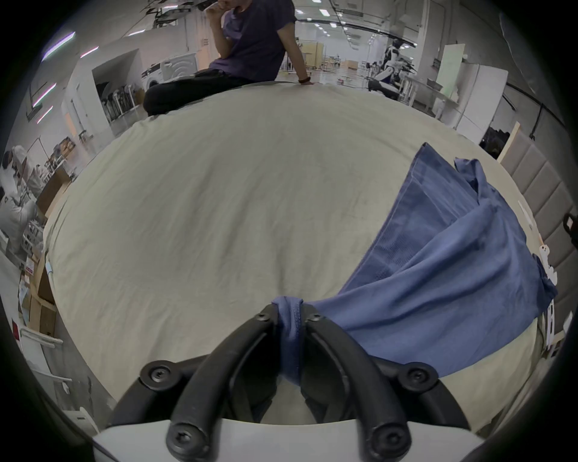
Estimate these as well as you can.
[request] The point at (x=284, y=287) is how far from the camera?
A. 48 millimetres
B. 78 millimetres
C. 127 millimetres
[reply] C. 127 millimetres
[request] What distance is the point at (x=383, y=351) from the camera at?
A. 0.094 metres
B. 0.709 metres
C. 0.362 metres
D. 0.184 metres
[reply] A. 0.094 metres
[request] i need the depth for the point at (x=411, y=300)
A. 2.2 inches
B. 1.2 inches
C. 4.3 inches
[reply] C. 4.3 inches
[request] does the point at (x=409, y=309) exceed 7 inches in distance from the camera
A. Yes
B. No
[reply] B. No
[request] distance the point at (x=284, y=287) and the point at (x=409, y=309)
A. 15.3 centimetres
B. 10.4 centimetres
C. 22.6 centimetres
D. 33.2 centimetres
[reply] B. 10.4 centimetres
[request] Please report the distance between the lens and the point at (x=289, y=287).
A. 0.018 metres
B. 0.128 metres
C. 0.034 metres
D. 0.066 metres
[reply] B. 0.128 metres
